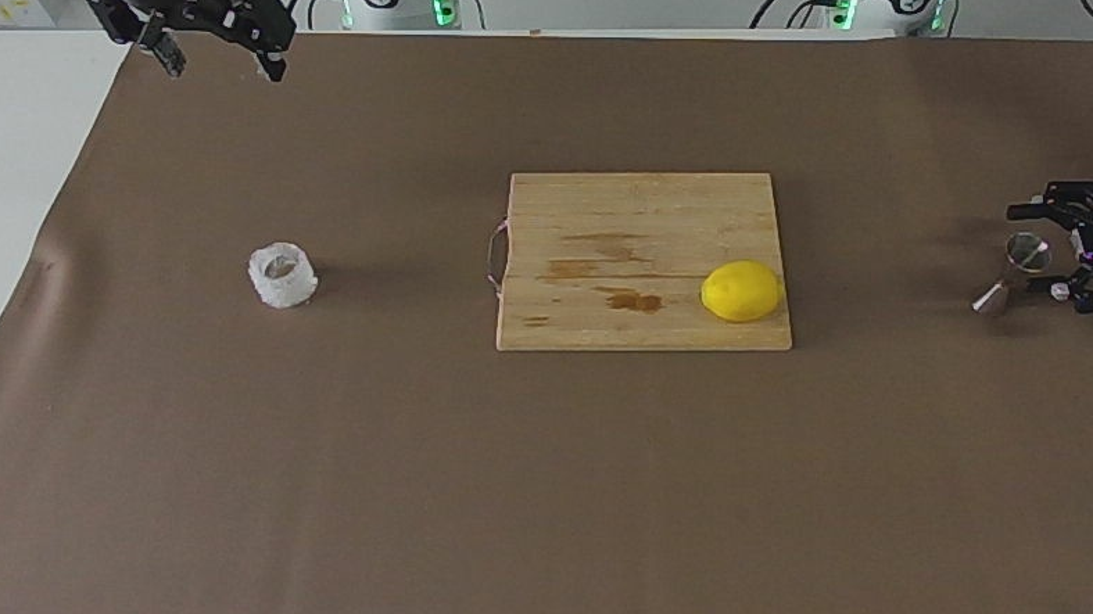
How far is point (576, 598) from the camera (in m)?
0.81
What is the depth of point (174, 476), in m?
0.87
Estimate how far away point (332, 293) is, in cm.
99.5
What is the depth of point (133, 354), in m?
0.94
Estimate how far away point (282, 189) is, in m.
1.08
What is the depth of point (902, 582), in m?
0.81
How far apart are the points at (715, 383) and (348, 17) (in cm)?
85.9
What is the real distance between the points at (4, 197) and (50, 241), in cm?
11.2
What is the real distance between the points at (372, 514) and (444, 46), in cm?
66.5
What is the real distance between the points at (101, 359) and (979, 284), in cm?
100.3
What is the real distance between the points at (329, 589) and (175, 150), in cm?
61.3
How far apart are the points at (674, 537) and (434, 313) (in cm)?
36.4
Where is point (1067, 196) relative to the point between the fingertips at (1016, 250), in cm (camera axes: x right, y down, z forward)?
6.4, -5.8, 1.6
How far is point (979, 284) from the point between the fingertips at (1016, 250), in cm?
10.1
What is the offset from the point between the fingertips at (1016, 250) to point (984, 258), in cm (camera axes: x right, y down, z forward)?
1.1, 1.7, 10.9
